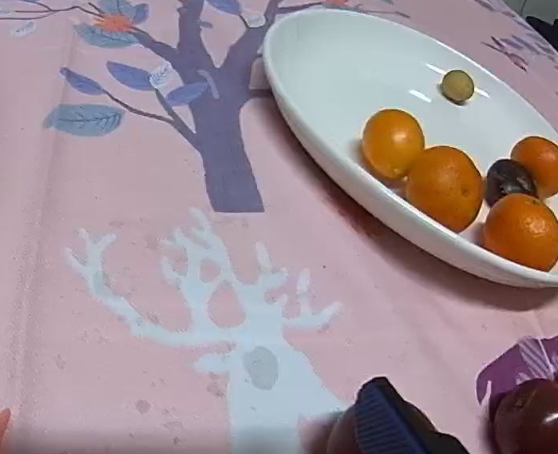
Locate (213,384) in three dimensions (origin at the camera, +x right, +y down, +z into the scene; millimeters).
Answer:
(-21, 54, 164)

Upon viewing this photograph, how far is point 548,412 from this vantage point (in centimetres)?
16.8

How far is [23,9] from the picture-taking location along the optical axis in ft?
0.927

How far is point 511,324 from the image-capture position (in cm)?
23.4

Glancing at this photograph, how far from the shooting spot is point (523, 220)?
224 millimetres

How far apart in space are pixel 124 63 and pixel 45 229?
5.39 inches

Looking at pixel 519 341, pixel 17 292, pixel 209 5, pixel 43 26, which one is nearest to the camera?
pixel 17 292

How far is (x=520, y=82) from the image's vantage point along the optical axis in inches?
19.28

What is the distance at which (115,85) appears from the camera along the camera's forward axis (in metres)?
0.255

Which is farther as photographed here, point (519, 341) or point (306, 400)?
point (519, 341)

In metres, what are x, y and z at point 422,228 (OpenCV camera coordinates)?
(0.063, 0.000, 0.207)

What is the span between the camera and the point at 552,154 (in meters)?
0.292

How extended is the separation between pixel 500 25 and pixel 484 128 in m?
0.380

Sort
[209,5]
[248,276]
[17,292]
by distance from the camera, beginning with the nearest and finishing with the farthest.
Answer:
1. [17,292]
2. [248,276]
3. [209,5]

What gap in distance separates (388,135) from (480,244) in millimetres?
81

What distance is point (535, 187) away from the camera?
0.289 meters

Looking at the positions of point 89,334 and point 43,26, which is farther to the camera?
point 43,26

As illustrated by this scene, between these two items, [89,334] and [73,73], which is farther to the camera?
[73,73]

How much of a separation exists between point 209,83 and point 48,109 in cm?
9.6

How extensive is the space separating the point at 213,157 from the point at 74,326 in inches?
4.43

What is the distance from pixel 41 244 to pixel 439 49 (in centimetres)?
35.0

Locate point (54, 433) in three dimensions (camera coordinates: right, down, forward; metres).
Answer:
(-0.067, 0.065, 0.131)

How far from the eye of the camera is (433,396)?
0.191 m
